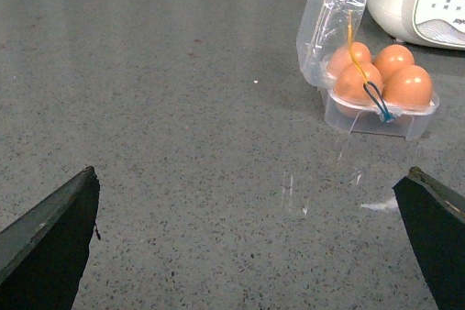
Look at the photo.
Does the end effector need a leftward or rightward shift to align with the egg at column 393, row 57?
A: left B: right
B
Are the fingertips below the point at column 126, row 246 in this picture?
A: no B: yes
A
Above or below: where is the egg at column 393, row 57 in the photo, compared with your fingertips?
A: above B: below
A
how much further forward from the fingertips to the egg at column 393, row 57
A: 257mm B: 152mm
A
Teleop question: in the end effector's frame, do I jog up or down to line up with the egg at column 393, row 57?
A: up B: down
B
